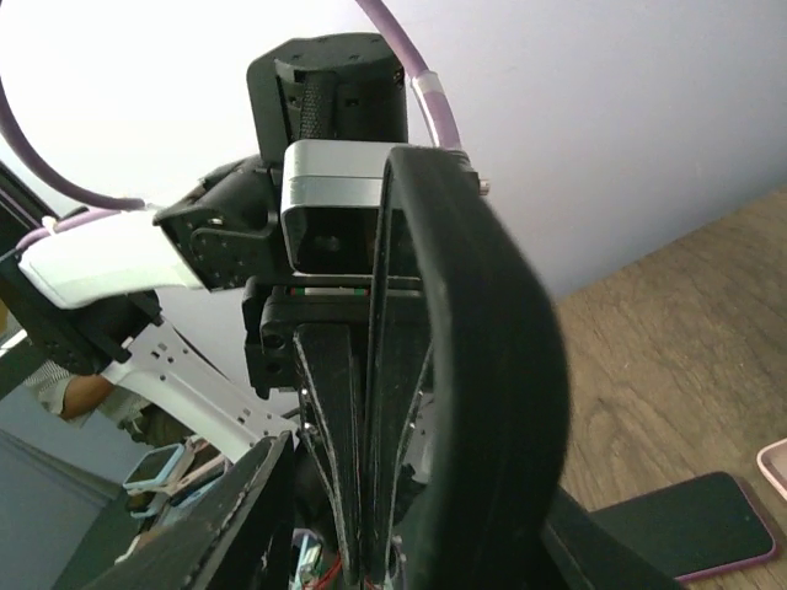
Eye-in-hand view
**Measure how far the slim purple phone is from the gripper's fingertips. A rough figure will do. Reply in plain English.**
Approximately 38 cm.

